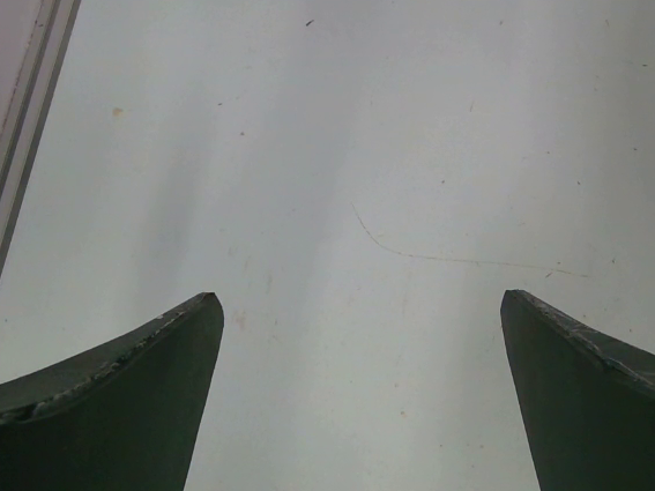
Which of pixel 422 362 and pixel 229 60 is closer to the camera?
pixel 422 362

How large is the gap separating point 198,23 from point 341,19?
4.11 inches

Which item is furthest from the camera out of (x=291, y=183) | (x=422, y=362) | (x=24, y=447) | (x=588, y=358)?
(x=291, y=183)

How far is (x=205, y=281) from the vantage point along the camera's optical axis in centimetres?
34.2

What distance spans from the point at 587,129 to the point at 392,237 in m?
0.155

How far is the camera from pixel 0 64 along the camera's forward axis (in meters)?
0.404

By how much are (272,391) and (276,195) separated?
0.130m

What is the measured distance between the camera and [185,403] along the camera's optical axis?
0.405 feet

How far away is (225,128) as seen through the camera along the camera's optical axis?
13.93 inches

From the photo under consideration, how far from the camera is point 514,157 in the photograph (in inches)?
13.04

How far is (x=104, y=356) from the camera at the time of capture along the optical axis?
99 millimetres

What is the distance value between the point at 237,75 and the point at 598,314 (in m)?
0.297

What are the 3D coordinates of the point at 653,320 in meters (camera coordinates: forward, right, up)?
(0.309, 0.214, -0.049)

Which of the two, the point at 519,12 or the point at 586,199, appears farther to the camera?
the point at 519,12

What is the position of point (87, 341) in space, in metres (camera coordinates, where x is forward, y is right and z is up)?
(0.345, -0.160, -0.064)

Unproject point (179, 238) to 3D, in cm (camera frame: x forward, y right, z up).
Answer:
(34.7, -10.0, 0.5)

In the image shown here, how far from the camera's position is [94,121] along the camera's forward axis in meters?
0.365

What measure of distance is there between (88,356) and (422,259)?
25.4 cm

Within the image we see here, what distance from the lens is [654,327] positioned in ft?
1.011

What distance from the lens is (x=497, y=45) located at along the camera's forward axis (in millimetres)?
343

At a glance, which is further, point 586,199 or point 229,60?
point 229,60

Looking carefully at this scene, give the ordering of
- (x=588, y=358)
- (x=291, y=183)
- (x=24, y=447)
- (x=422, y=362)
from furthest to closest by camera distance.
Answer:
(x=291, y=183) → (x=422, y=362) → (x=588, y=358) → (x=24, y=447)

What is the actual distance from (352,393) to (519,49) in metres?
0.264
